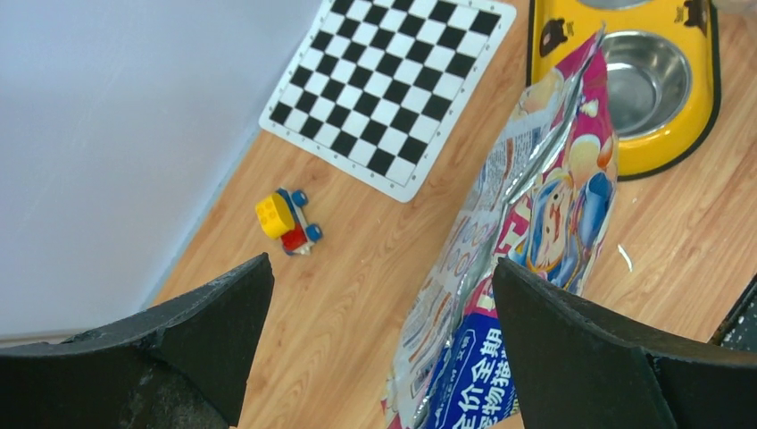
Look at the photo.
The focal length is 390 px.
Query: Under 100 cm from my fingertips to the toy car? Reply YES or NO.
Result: YES.
